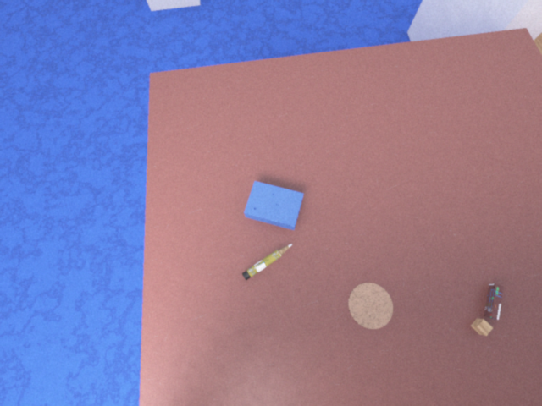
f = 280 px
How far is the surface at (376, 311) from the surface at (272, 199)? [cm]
32.8 cm

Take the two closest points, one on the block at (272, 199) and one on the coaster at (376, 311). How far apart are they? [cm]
18.2 cm

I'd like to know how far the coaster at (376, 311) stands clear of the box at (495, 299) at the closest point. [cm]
18.6 cm

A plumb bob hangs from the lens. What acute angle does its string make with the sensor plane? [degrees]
71 degrees

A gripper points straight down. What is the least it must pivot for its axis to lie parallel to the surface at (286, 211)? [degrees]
90 degrees

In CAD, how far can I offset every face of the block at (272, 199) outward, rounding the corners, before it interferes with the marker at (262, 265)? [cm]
3.4 cm

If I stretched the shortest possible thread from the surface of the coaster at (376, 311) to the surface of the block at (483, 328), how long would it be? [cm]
15.8 cm

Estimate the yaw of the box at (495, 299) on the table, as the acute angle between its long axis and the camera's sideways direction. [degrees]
68 degrees

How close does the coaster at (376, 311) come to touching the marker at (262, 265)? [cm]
16.3 cm

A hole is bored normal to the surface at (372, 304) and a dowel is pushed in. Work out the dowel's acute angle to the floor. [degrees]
90 degrees

